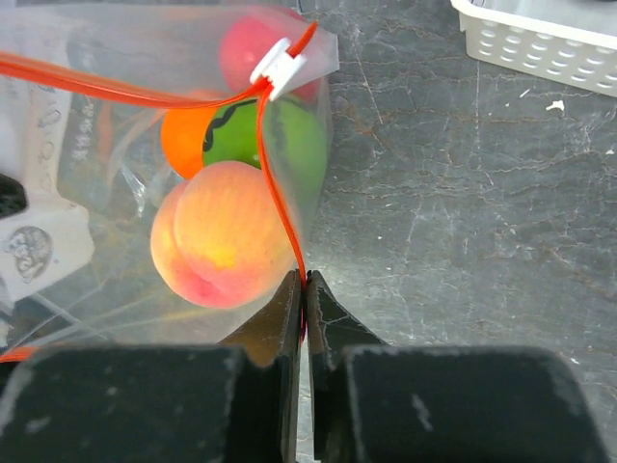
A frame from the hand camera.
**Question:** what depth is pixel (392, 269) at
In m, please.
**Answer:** Somewhere near 0.303 m.

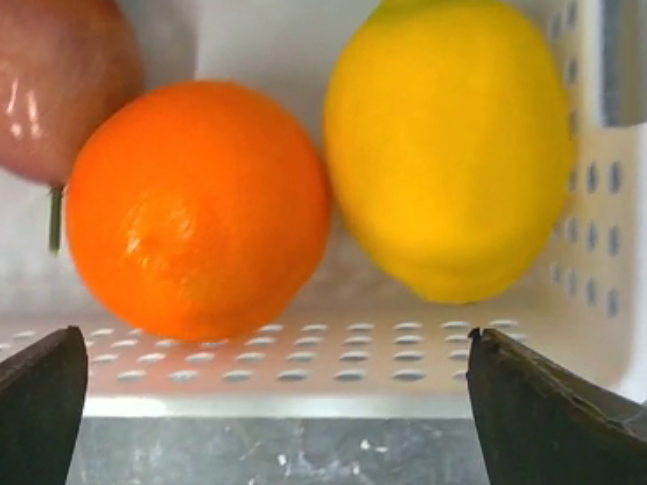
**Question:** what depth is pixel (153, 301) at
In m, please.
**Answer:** Somewhere near 0.184 m.

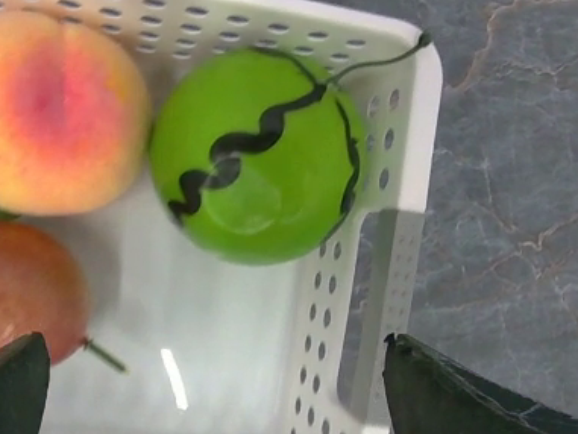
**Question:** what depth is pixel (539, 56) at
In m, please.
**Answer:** Somewhere near 0.333 m.

